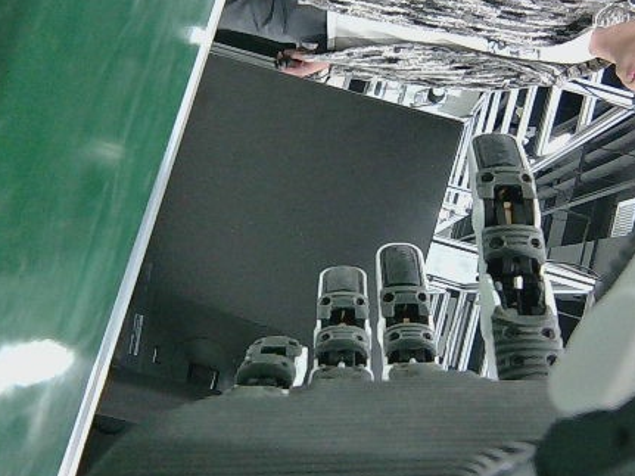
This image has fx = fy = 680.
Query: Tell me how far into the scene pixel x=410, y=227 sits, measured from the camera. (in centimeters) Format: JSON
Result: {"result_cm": 53.9}
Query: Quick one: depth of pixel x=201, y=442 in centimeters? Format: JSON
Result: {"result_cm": 8.3}
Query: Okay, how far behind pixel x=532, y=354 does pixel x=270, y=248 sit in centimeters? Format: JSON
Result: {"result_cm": 39.7}
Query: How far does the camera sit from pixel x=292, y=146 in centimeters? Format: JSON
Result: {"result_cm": 54.7}
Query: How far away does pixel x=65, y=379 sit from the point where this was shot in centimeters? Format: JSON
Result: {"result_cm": 20.3}
